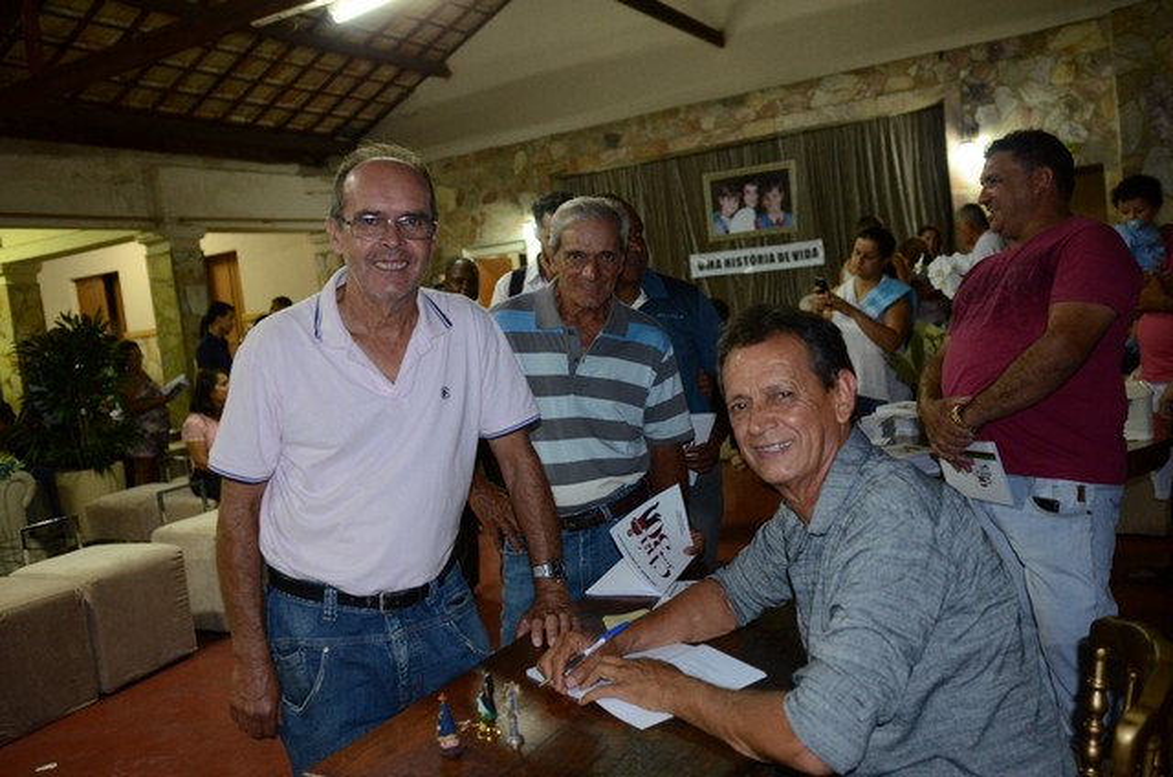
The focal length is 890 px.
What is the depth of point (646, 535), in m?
2.08
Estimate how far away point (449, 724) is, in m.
1.42
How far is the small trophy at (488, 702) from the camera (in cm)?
150.5
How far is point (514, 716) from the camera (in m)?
1.46
